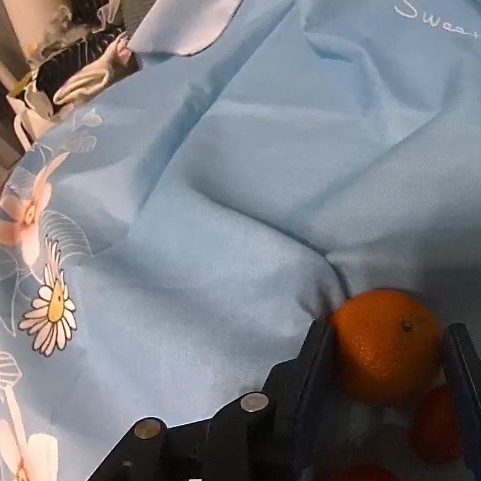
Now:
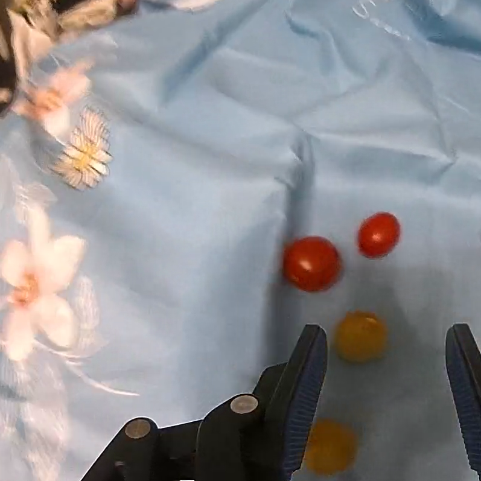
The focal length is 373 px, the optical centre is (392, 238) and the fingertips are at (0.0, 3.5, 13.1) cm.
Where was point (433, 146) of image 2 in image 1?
out of view
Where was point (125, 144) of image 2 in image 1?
[83, 294]
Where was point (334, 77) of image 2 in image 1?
[380, 117]
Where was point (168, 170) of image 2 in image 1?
[140, 329]
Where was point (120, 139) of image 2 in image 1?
[77, 285]
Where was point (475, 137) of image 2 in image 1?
out of view
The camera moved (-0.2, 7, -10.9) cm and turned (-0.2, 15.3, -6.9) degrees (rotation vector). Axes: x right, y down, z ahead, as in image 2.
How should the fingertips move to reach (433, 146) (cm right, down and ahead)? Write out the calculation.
Match in image 1: out of view, so can't triangulate
Depth: about 25.6 cm
Right of the camera: about 2.9 cm
Down from the camera: about -6.5 cm
Offset = (right, down, depth) - fingertips = (2.9, -6.5, 25.6) - (0.0, 3.5, 13.1) = (2.9, -10.0, 12.5) cm
Between the fingers? no
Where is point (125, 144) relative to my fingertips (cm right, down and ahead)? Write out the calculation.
Match in image 1: (83, 294)
Lens distortion: too large to triangulate
Depth: about 19.9 cm
Right of the camera: about -18.0 cm
Down from the camera: about -6.3 cm
Offset = (right, down, depth) - fingertips = (-18.0, -6.3, 19.9) - (0.0, 3.5, 13.1) = (-18.0, -9.8, 6.8) cm
Between the fingers? no
